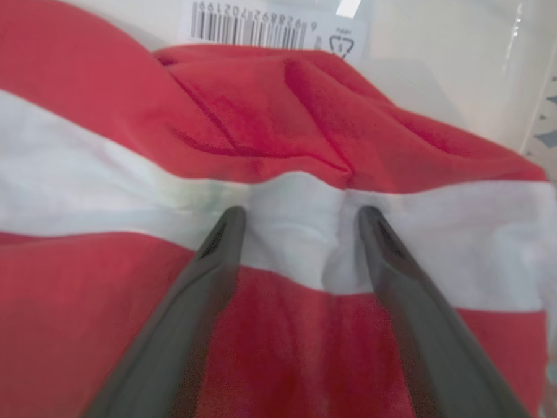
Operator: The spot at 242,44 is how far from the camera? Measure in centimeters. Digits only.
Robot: 11.4
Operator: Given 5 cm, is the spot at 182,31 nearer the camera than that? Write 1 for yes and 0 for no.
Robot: 0
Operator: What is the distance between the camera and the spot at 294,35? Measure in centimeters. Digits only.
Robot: 11.2
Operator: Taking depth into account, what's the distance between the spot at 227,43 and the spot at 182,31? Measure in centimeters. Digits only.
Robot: 1.7
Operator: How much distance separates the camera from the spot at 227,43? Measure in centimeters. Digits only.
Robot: 11.5
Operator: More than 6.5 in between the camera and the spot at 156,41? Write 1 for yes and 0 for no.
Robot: 0
